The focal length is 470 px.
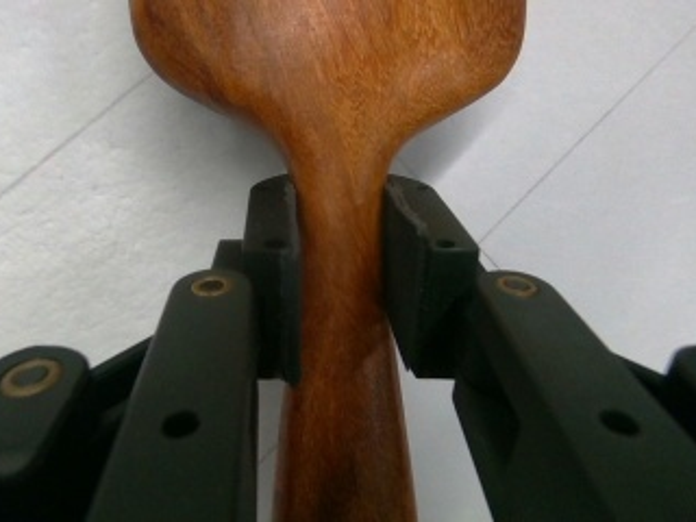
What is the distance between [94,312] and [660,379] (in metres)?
0.11

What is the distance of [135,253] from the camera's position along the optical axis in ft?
0.38

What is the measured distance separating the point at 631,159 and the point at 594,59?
1.21 inches

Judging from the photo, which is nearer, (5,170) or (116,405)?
(116,405)

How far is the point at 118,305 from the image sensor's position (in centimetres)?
11.3

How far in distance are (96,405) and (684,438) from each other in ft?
0.23

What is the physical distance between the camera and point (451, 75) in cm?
9.2

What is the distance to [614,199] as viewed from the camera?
0.461ft

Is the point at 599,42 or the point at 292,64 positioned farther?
the point at 599,42

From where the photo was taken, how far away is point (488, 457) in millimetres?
74

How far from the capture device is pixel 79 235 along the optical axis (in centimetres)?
11.2

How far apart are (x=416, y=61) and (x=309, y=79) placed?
21 mm

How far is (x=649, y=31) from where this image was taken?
146 millimetres

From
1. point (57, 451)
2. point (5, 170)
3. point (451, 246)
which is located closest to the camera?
point (57, 451)

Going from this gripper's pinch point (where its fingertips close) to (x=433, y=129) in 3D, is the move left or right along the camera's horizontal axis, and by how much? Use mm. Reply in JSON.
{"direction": "right", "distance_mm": 28}

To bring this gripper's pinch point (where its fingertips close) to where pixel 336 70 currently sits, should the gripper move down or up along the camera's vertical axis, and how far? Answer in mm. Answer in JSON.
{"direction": "up", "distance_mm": 30}

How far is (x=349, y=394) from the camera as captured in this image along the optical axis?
0.283 ft

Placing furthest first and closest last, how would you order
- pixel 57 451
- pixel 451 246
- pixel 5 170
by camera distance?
pixel 5 170, pixel 451 246, pixel 57 451

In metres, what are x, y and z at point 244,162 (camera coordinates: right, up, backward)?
(-0.027, 0.026, -0.121)

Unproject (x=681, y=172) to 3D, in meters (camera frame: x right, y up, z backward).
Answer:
(0.096, 0.026, -0.145)

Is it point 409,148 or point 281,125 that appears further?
point 409,148

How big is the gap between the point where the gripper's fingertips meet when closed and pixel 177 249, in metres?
0.04

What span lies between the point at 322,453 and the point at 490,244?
0.248 feet

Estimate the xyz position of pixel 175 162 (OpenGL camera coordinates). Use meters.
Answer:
(-0.044, 0.025, -0.118)

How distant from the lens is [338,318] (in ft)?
0.29

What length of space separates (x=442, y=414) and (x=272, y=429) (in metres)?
0.05

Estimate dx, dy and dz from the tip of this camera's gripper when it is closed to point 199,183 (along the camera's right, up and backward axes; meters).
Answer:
(-0.033, 0.015, -0.011)
